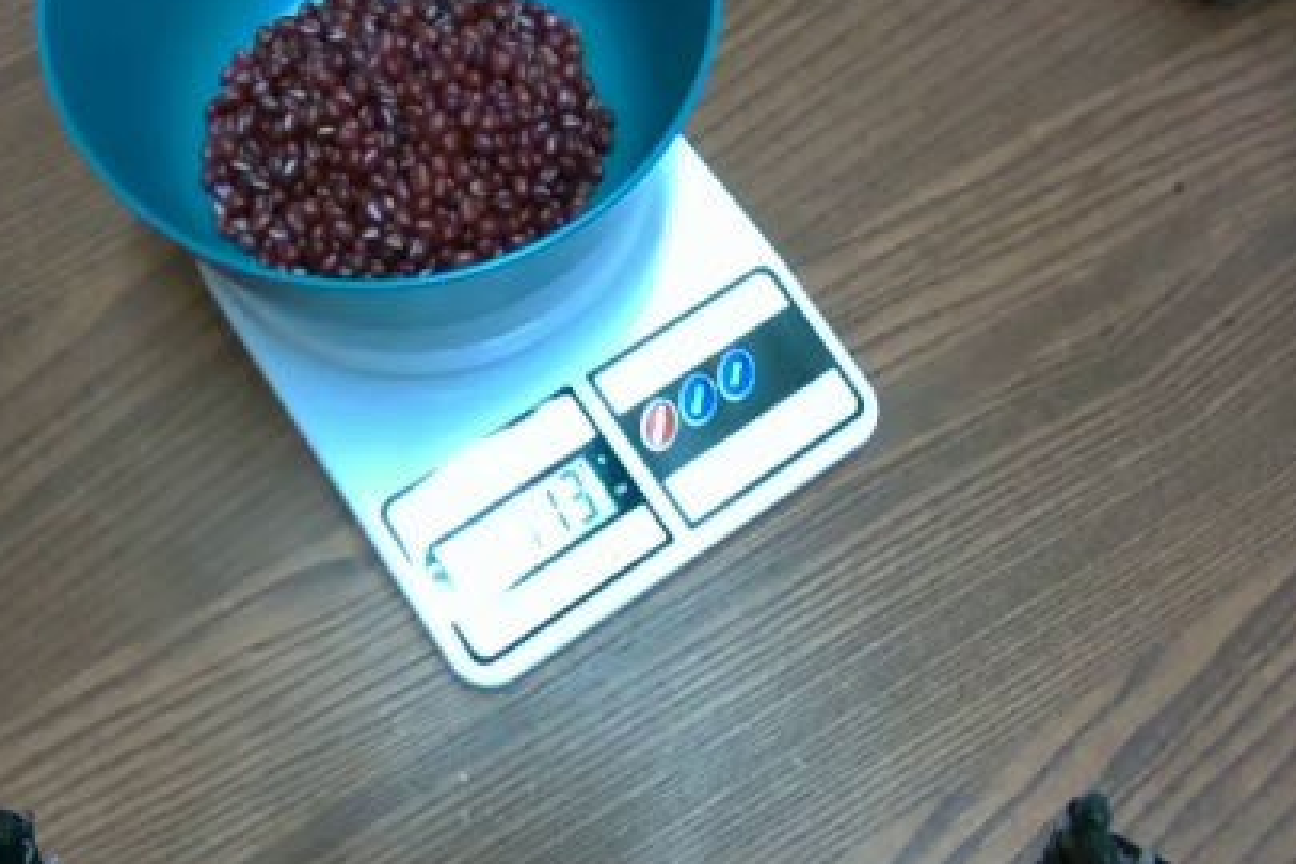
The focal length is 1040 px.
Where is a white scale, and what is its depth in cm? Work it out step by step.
Location: (555, 449)
Opposite edges: (339, 488), (750, 222)
Size in the image = √((750 − 339)² + (488 − 222)²) = 490 px
Physical size ≈ 15.2 cm
Distance from the camera = focal length × physical size ÷ size in the image = 1040 × 15.2 ÷ 490 = 32.3 cm
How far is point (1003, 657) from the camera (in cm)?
31.6
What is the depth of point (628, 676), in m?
0.313
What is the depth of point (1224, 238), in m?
0.353
